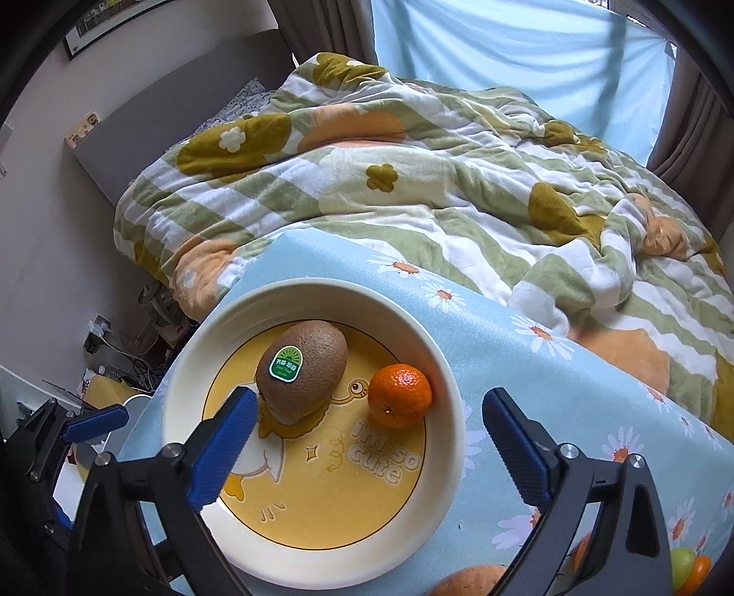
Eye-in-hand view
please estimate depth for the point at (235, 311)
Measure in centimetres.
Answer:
Measured from the camera, the point at (235, 311) is 18.7 centimetres away.
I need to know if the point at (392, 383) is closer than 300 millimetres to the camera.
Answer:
yes
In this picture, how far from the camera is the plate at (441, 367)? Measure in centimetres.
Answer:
From the lens, the plate at (441, 367) is about 14.6 centimetres away.
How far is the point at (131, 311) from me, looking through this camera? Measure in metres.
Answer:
The camera sees the point at (131, 311) at a depth of 0.910 metres.
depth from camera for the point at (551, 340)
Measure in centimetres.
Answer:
The point at (551, 340) lies at roughly 18.8 centimetres from the camera.
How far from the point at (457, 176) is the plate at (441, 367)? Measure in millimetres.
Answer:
Measured point to point, the plate at (441, 367) and the point at (457, 176) are 466 millimetres apart.
